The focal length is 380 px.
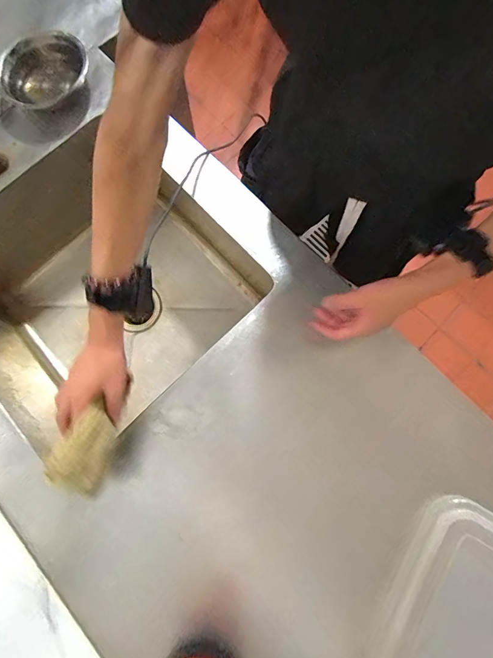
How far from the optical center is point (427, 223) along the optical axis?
1.794ft

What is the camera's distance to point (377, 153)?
46.5 cm

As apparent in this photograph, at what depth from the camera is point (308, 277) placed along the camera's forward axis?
611 millimetres

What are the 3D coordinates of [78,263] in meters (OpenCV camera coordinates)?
(-0.409, -0.165, 0.912)

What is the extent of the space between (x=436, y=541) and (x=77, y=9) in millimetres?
1110

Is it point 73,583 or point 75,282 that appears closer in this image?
point 73,583

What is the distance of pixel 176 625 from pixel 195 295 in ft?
1.872

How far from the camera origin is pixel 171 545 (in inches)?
22.50

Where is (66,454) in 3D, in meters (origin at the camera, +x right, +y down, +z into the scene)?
(-0.216, 0.145, 0.472)

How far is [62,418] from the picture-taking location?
0.511 m

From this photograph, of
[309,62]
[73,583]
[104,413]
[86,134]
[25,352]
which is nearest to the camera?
[309,62]

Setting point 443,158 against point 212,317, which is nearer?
point 443,158

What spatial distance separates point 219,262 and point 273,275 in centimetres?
28.6

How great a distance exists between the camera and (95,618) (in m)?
0.542

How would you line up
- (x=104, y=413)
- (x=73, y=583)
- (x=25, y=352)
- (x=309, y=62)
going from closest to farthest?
1. (x=309, y=62)
2. (x=104, y=413)
3. (x=73, y=583)
4. (x=25, y=352)

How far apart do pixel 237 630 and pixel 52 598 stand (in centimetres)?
25.4

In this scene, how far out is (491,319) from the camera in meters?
1.459

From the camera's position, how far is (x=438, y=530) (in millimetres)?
537

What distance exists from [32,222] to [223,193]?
0.428 meters

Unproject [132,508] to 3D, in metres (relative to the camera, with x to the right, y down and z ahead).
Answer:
(-0.165, 0.253, 0.578)

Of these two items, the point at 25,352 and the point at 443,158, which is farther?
the point at 25,352

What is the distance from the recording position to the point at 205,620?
57.2 cm

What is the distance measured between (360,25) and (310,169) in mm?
206
